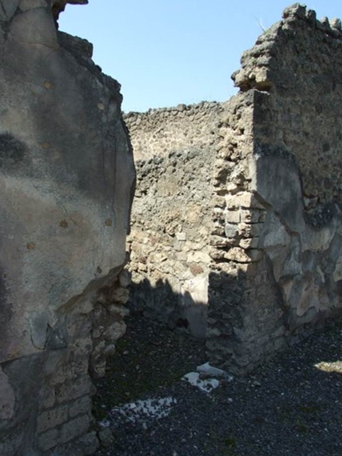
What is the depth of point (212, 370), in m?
4.16
